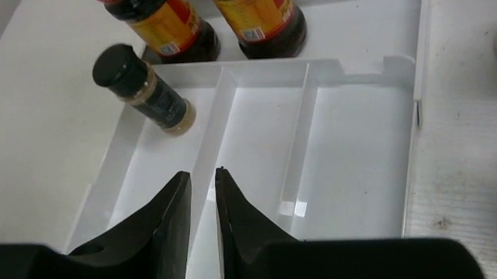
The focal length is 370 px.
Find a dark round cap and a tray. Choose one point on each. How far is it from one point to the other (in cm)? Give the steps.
Dark round cap: pixel (119, 71), depth ≈ 28.2 cm
Tray: pixel (312, 130), depth ≈ 30.1 cm
Offset in the image plane ≈ 16.2 cm
Depth offset = 30.1 − 28.2 = 1.9 cm
Straight-line distance = √(offset in the image plane² + depth offset²) = √(16.2² + 1.9²) = 16.3 cm
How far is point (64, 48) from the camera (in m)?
0.553
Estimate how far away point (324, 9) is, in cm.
35.2
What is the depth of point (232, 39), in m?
0.392
